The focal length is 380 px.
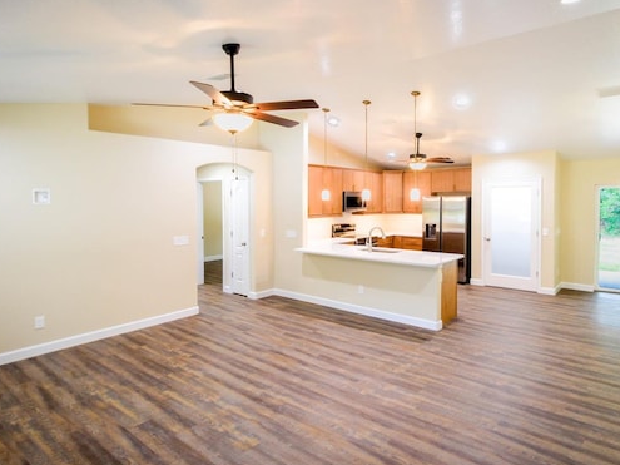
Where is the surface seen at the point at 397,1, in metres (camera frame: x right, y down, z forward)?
(0.52, -1.35, 2.14)

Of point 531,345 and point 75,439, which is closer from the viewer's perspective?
point 75,439

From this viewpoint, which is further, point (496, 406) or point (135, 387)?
point (135, 387)

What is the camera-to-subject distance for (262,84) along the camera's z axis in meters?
4.22

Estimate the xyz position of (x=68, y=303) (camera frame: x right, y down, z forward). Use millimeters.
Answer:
(-2789, 822, 4712)

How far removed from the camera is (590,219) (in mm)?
6686

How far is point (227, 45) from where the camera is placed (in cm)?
283

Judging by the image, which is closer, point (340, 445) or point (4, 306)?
point (340, 445)

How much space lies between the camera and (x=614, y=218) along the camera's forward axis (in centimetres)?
659

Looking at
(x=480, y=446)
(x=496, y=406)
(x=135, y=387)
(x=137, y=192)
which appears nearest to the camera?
(x=480, y=446)

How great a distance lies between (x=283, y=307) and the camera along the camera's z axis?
20.2 feet

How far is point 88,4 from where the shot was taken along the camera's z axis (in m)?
2.11

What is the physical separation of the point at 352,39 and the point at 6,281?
428cm

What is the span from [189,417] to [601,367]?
392 cm

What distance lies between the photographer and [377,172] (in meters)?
8.83

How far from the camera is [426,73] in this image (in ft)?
13.7

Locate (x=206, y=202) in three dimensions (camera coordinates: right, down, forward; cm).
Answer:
(-269, -80, 1021)

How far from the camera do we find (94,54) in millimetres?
2902

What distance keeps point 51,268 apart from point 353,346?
3.53 m

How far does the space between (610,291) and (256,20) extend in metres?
7.66

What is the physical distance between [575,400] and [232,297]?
521cm

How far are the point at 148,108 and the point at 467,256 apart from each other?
640 cm

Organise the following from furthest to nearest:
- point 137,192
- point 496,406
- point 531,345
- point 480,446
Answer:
point 137,192
point 531,345
point 496,406
point 480,446
